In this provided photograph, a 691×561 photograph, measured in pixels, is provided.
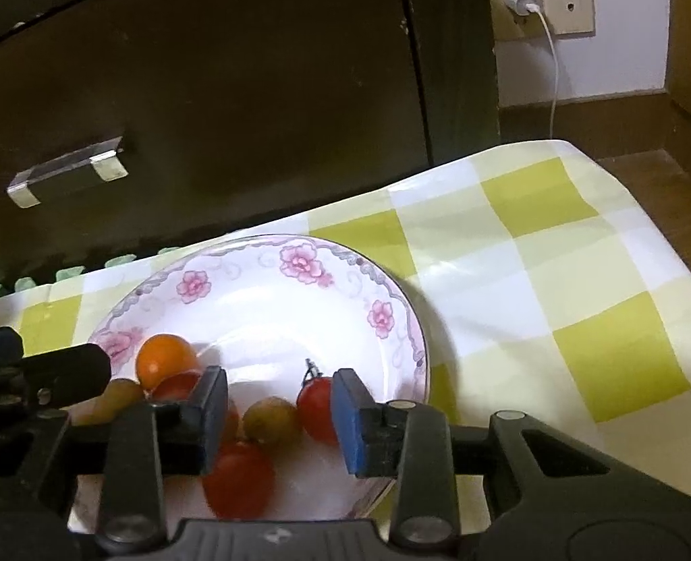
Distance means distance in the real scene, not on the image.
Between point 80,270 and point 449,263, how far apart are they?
0.266 meters

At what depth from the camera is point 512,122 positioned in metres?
0.727

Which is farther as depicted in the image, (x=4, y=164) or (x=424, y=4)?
(x=4, y=164)

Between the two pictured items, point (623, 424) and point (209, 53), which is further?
point (209, 53)

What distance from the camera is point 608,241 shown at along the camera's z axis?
24.8cm

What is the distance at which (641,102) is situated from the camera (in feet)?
2.298

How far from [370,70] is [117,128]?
0.513 feet

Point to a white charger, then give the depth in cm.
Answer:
[523, 1], 56.1 cm

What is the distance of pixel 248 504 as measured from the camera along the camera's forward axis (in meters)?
0.187

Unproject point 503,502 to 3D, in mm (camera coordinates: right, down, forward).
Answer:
(27, 37, 76)

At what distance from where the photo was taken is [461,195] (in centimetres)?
29.9

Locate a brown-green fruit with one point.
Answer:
[271,421]

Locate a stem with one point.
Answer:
[312, 373]

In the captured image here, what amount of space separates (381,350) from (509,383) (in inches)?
2.46

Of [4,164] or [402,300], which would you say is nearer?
[402,300]

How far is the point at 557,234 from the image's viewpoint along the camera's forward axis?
261mm

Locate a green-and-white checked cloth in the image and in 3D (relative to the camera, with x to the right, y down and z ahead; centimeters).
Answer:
[597,301], at (12.9, 1.1, 23.3)

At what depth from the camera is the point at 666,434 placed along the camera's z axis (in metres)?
0.182

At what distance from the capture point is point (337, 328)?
25.4 centimetres

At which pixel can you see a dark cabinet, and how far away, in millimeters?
(206, 79), 261 millimeters

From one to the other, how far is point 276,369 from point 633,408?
175 mm

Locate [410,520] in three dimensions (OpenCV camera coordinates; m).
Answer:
(0.010, 0.033, 0.063)
